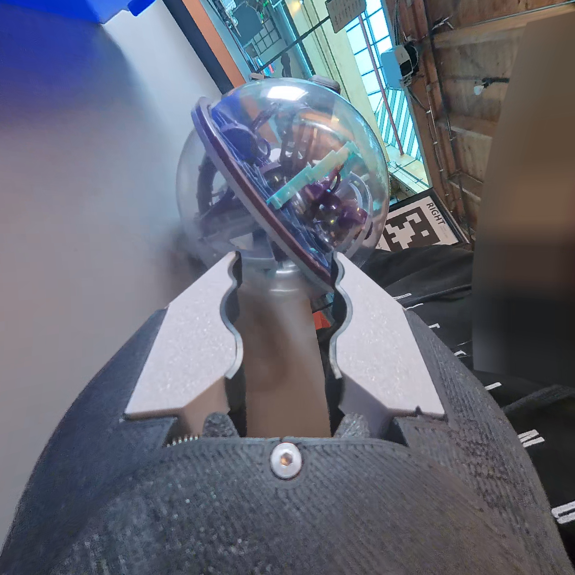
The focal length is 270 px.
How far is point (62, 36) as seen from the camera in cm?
18.4

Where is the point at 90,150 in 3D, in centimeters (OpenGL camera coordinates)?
(-12.1, 8.4, -16.0)

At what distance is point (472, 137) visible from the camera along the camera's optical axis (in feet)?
14.905

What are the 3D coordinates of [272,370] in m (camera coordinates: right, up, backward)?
(-0.013, -0.073, -0.239)

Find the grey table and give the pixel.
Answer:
(56, 201)

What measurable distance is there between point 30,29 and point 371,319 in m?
0.263

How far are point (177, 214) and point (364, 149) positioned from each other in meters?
0.149

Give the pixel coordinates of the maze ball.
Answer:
(283, 175)

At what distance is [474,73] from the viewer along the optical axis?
374.4 cm

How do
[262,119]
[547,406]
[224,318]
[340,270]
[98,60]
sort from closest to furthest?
[224,318] → [340,270] → [262,119] → [98,60] → [547,406]

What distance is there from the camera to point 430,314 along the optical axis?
0.383m

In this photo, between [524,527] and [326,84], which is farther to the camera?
[326,84]

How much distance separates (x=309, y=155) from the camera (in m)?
0.153

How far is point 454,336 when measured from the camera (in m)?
0.345

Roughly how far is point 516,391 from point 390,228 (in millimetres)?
735

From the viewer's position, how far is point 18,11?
0.157 metres

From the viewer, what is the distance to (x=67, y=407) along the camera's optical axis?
95mm

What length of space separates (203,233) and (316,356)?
25.7 cm

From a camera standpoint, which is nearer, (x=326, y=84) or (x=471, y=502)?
(x=471, y=502)
